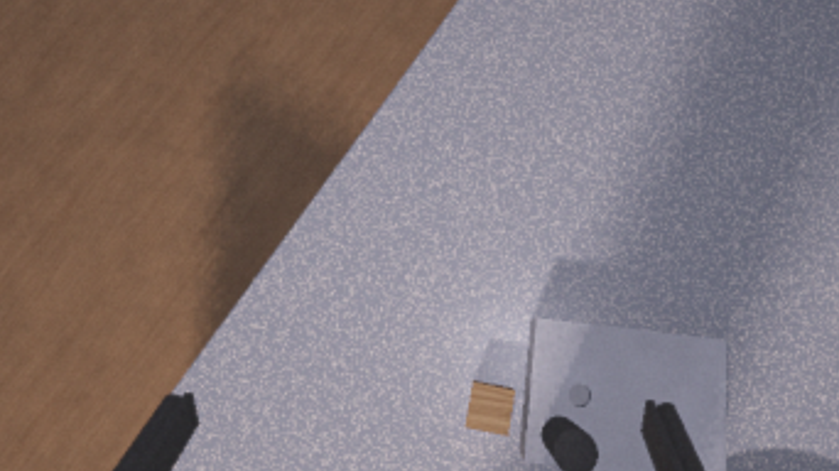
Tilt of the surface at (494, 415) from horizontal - 0 deg
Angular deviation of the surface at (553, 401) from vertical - 90 deg
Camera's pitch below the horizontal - 78 deg
